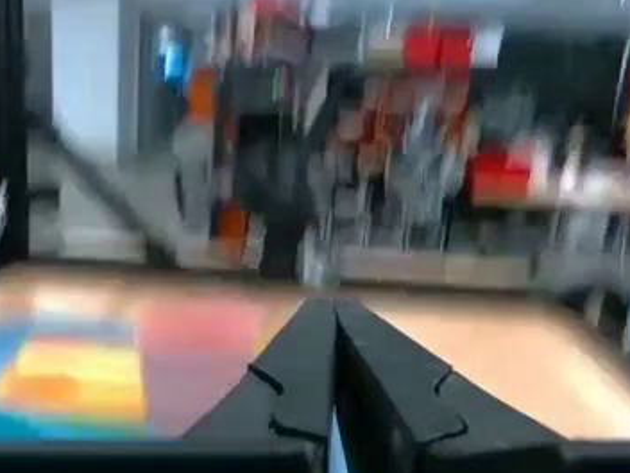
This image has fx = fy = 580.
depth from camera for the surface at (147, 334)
375 mm

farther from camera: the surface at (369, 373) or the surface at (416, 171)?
the surface at (416, 171)

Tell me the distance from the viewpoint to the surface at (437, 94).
2328 mm

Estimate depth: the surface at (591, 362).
660 mm

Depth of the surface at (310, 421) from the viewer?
62 mm

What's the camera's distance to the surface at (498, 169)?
2396 mm

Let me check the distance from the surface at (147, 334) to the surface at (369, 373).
324 mm

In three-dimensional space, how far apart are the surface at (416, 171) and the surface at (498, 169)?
328 mm

